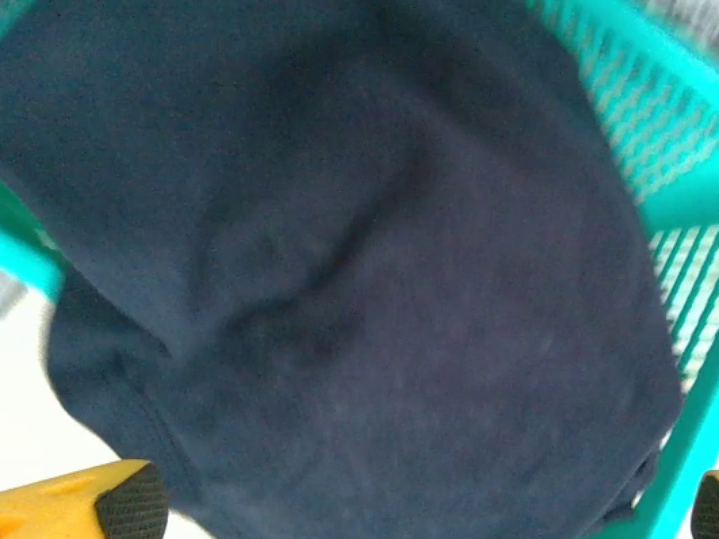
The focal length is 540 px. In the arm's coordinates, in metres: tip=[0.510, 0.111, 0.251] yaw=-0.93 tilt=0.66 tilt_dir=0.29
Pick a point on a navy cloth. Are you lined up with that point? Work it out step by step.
Navy cloth: at (359, 299)
Where the gripper would land if lowered vertically: (362, 441)
Offset right in the image ~ -0.003 m
Offset up in the image ~ 0.045 m
Image right, in the arm's axes = (cos(yaw), sin(yaw)) = (cos(-0.93), sin(-0.93)) = (0.598, -0.802)
Image up, in the arm's axes = (-sin(yaw), cos(yaw)) = (0.802, 0.598)
Move = offset right * image right + offset up * image up = -0.003 * (0.598, -0.802) + 0.045 * (0.802, 0.598) = (0.034, 0.029) m
New position = tip + move = (0.510, 0.111) + (0.034, 0.029) = (0.544, 0.140) m
Distance to move = sqrt(0.034**2 + 0.029**2) = 0.045 m
Lined up (within 0.02 m)? 0.045 >= 0.02, so no
